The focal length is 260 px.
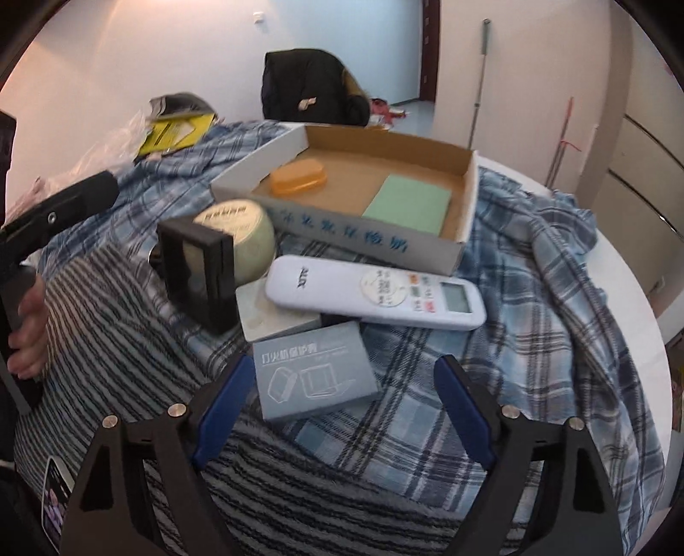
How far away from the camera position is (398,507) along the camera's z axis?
0.287 ft

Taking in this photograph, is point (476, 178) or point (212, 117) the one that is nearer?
point (476, 178)

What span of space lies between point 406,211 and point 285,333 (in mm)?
154

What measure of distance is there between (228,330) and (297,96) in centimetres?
149.7

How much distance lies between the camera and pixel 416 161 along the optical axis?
297mm

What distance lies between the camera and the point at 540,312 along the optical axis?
15.7cm

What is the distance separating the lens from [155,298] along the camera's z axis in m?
0.192

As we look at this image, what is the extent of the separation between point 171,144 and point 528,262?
681 mm

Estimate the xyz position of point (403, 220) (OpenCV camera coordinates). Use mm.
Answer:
(55, -58, 222)

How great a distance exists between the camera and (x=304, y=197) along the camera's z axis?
26.6 cm

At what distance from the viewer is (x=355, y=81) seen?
111.8cm

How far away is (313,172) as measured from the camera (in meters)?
0.267

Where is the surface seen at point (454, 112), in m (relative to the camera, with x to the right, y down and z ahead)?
(0.652, -0.998, 1.165)

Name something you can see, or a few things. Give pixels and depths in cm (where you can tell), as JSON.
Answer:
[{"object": "white remote", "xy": [376, 292], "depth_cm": 15.7}, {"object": "grey-blue carton", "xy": [316, 371], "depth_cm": 13.5}, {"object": "round white table", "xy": [621, 286]}, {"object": "small white box", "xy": [274, 317], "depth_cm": 15.6}, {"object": "cardboard tray", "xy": [343, 239], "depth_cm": 20.1}, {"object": "orange case", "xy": [298, 177], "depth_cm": 26.3}]

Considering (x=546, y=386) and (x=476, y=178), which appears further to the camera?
(x=476, y=178)

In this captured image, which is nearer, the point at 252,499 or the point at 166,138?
the point at 252,499

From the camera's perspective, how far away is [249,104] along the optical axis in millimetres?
1559

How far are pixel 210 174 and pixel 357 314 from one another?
338 millimetres
